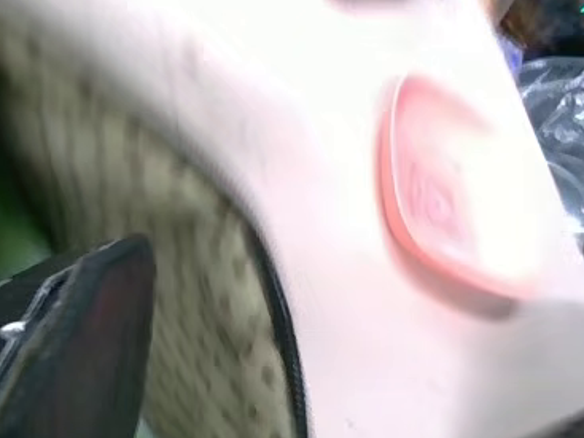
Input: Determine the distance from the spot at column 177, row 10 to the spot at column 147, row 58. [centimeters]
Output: 4.7 centimeters
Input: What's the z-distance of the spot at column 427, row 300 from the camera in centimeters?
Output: 39.0 centimeters
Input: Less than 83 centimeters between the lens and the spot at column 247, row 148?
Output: yes
